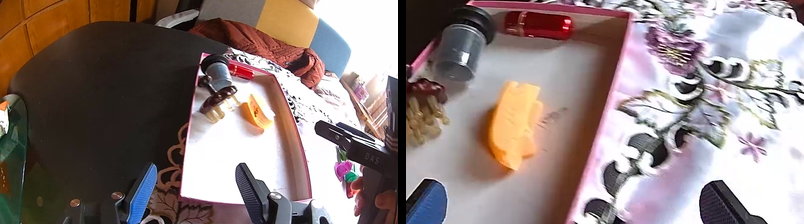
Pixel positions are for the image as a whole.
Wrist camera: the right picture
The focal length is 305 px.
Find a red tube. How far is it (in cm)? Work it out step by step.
Position in the image: (540, 24)
Opposite edges: (504, 21), (574, 28)
Size in the image = √((574 - 504)² + (28 - 21)²) = 70 px
Real size ≈ 7.1 cm
Depth = focal length × real size / size in the image = 305 × 7.1 / 70 = 30.9 cm
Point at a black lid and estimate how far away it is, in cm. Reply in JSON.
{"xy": [474, 20], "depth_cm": 26.7}
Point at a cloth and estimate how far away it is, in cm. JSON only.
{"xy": [748, 142], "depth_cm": 20.5}
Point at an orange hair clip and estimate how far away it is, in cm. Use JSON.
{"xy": [513, 125], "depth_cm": 20.6}
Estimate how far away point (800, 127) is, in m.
0.208
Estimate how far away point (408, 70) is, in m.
0.232
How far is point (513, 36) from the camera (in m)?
0.310
